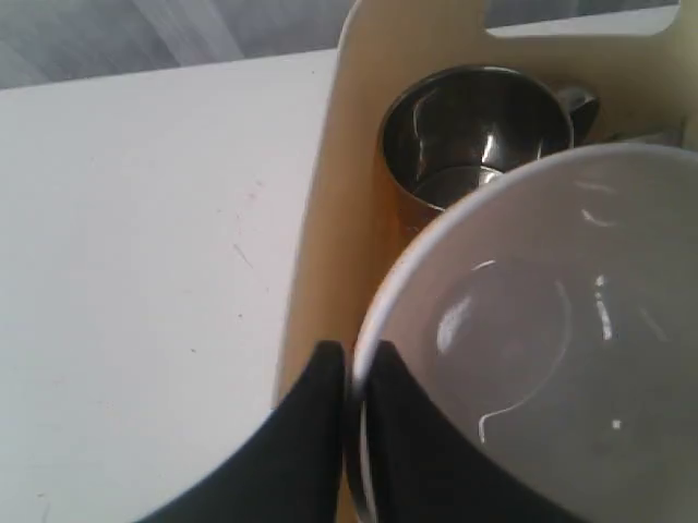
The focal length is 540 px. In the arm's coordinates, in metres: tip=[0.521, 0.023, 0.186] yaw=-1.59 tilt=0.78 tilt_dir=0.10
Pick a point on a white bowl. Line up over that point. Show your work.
White bowl: at (539, 309)
Spot straight below the gripper: (354, 380)
Offset right in the image: about 0.049 m
Offset up in the image: about 0.023 m
Image right, in the arm's axes = (cos(yaw), sin(yaw)) = (cos(-1.59), sin(-1.59)) = (-0.019, -1.000)
Image up, in the arm's axes = (-sin(yaw), cos(yaw)) = (1.000, -0.019)
Move = offset right * image right + offset up * image up = 0.049 * (-0.019, -1.000) + 0.023 * (1.000, -0.019) = (0.022, -0.049) m
Goal = tip + move = (0.521, 0.023) + (0.022, -0.049) = (0.543, -0.026) m
Length of the move = sqrt(0.022^2 + (-0.049)^2) = 0.054 m
Lined up to begin with (within 0.02 m)? 0.054 >= 0.02, so no
